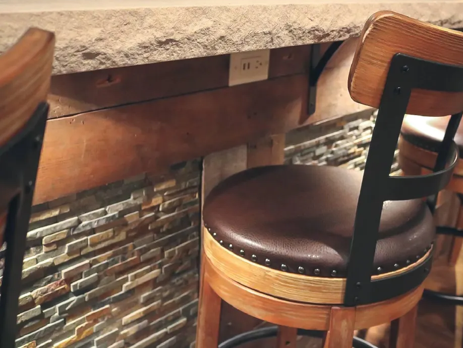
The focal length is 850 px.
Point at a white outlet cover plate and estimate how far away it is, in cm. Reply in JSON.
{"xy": [248, 66], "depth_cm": 223.9}
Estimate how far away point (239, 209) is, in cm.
191.4
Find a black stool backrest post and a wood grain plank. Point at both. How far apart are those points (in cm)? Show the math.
Black stool backrest post: pixel (397, 92), depth ≈ 169.3 cm
Wood grain plank: pixel (179, 130), depth ≈ 211.2 cm
Gap across the image ≈ 50.1 cm
Depth gap = 211.2 - 169.3 = 41.9 cm
Distance = sqrt(gap across the image^2 + depth gap^2) = sqrt(50.1^2 + 41.9^2) = 65.3 cm
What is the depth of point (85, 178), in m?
1.942
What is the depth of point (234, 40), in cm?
174.3
